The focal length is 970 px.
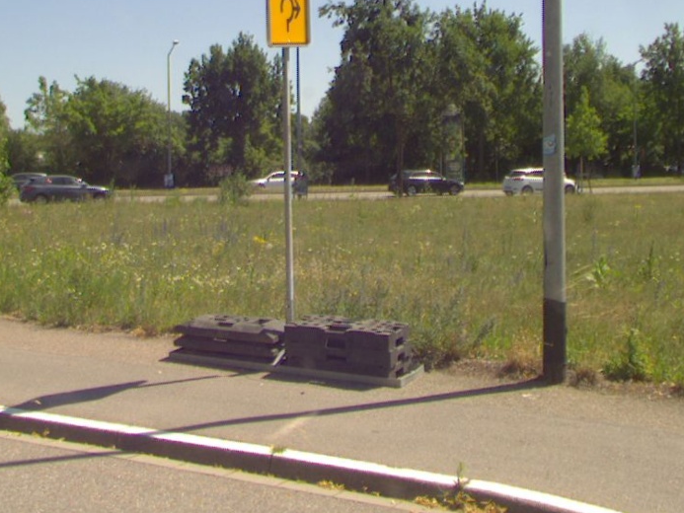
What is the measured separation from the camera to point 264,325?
7369 millimetres

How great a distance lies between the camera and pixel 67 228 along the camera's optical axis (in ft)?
71.2

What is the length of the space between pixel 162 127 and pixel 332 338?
68.3 meters

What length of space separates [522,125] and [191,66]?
27.0 m

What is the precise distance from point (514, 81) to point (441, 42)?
28.1m

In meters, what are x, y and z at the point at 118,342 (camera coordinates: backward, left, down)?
(-7.98, 1.86, 0.70)

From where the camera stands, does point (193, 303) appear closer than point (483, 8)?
Yes

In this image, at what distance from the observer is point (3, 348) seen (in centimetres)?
777

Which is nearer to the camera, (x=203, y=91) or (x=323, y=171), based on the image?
(x=203, y=91)

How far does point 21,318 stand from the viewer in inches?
354

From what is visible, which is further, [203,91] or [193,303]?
[203,91]

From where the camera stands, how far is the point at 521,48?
7501 cm

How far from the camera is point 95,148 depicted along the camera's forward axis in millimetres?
69112

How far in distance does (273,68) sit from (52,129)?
55.0ft

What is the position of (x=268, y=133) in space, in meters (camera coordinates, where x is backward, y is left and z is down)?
(-78.25, 6.04, -9.58)

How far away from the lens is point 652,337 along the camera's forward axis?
767 cm

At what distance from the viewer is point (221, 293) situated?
10006 millimetres

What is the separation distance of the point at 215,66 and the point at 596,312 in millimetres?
61474

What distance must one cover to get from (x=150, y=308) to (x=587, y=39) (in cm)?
7692

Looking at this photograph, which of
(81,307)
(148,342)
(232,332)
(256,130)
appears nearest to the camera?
(232,332)

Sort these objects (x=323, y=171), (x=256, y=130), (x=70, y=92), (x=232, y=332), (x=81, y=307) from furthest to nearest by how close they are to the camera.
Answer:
1. (x=323, y=171)
2. (x=256, y=130)
3. (x=70, y=92)
4. (x=81, y=307)
5. (x=232, y=332)

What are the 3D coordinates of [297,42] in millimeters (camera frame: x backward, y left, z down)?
(-6973, 330, -1493)

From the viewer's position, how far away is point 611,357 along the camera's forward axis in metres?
6.85
